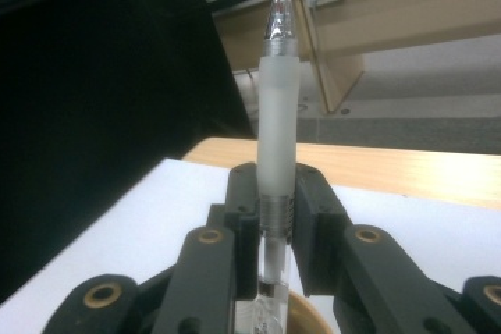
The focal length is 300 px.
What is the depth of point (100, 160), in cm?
91.5
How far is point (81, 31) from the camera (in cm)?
86.8
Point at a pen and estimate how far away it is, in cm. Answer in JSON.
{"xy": [280, 60], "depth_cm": 8.1}
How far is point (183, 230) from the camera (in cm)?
37.5
